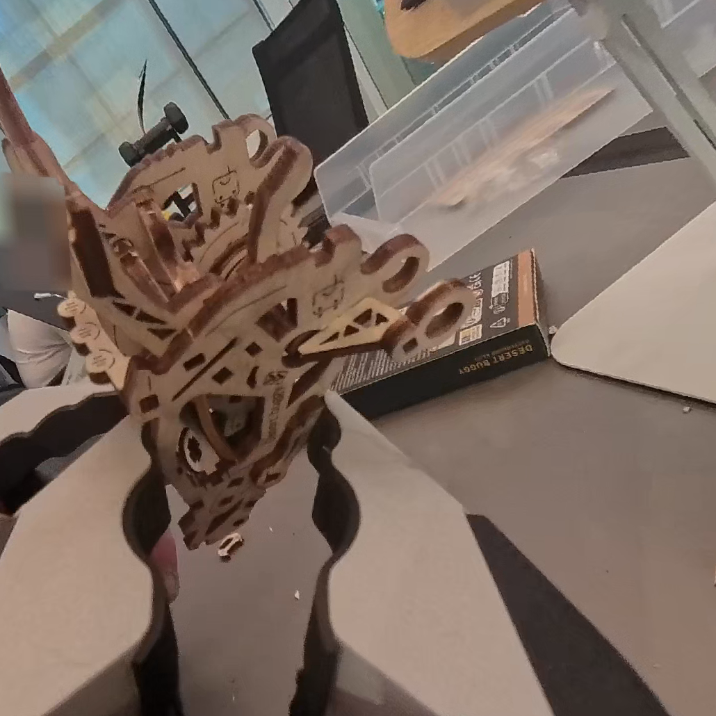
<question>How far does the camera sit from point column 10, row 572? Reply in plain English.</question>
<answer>From the viewpoint of this photo, point column 10, row 572 is 6.8 cm away.</answer>
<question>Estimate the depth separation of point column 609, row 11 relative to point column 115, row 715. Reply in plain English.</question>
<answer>Along the optical axis, point column 609, row 11 is offset behind point column 115, row 715 by 19.6 cm.</answer>
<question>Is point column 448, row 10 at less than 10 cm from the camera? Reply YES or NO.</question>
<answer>NO</answer>
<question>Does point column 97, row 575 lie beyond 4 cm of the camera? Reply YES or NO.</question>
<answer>YES</answer>
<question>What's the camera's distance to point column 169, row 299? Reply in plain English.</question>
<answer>Relative to the camera, point column 169, row 299 sits at a depth of 9.2 cm.</answer>
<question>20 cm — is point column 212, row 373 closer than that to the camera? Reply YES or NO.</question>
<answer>YES</answer>
